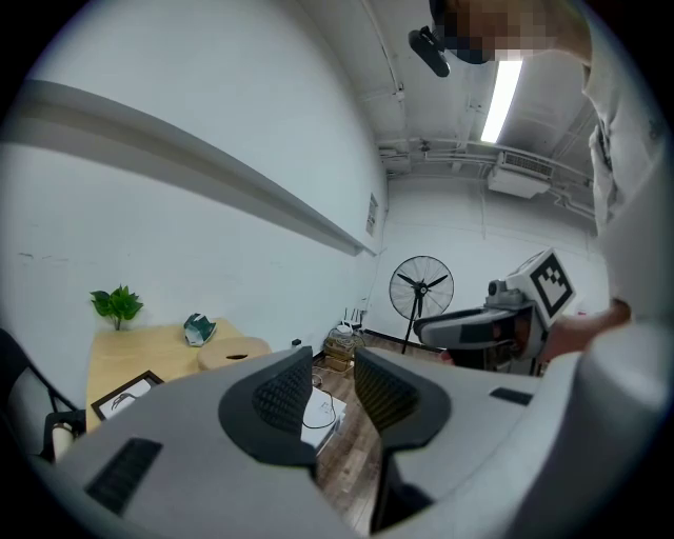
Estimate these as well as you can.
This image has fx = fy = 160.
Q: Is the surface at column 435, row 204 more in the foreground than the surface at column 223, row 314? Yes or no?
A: No
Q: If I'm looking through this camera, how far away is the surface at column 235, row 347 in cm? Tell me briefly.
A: The depth of the surface at column 235, row 347 is 43 cm.
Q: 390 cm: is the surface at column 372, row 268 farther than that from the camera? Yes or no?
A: No
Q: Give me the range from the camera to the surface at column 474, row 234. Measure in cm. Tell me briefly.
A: The surface at column 474, row 234 sits 220 cm from the camera.
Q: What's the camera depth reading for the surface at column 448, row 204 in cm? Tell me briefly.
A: The camera is separated from the surface at column 448, row 204 by 242 cm.
